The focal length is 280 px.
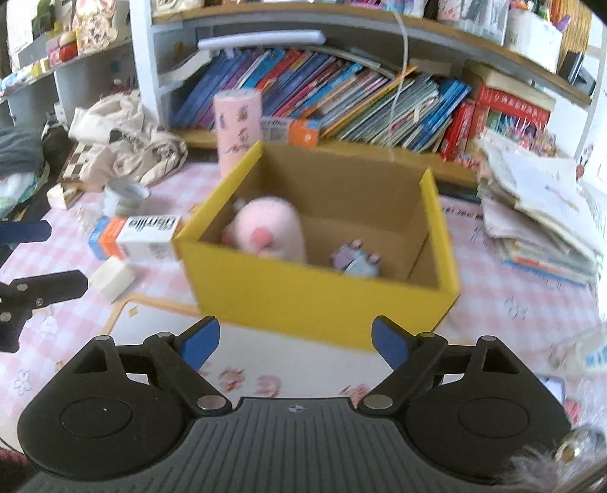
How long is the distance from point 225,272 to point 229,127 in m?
0.303

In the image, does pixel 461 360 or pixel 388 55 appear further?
pixel 388 55

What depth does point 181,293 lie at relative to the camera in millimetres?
338

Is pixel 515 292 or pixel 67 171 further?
pixel 67 171

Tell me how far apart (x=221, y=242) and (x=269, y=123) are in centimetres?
34.9

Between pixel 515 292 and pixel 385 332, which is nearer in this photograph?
pixel 385 332

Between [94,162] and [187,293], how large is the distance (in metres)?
0.358

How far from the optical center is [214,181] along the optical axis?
1.715ft

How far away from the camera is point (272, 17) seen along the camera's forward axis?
437 millimetres

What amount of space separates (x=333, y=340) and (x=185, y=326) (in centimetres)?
16.8

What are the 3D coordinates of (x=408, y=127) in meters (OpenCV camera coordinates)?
(0.244, -0.266, 0.527)

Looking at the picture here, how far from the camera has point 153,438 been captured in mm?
39

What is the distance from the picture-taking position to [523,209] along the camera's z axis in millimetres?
309

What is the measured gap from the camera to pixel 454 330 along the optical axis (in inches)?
12.05

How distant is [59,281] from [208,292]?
166 millimetres

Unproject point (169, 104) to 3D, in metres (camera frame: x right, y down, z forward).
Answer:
(-0.286, -0.344, 0.549)

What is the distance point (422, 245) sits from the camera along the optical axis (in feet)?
1.023

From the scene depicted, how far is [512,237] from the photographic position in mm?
356

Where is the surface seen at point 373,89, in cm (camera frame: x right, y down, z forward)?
(16.3, -32.9, 49.0)

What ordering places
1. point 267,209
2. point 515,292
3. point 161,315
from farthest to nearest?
1. point 515,292
2. point 161,315
3. point 267,209

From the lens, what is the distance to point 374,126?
53.9 centimetres

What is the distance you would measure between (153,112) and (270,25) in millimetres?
350

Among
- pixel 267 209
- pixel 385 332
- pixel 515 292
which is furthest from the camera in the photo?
pixel 515 292
